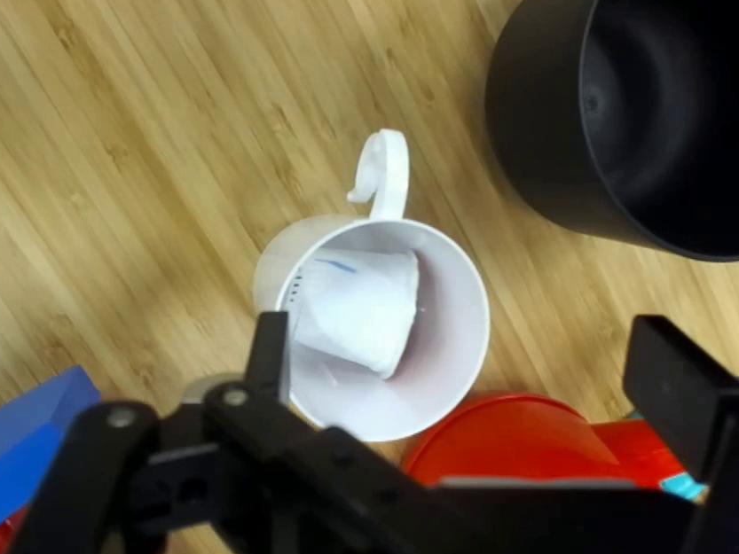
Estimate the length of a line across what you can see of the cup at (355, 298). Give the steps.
Physical size ≈ 4.1 cm
Endpoints: (332, 354), (376, 252)
Size in pixels = √((376 - 332)² + (354 - 252)²) = 111 px
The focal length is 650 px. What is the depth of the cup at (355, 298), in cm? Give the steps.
Depth = focal length · physical size / size in pixels = 650 · 4.1 / 111 = 24.0 cm
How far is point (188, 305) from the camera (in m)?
0.274
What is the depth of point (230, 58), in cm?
26.5
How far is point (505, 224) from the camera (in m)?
0.305
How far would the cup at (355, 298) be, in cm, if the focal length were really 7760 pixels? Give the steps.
Depth = focal length · physical size / size in pixels = 7760 · 4.1 / 111 = 286.6 cm
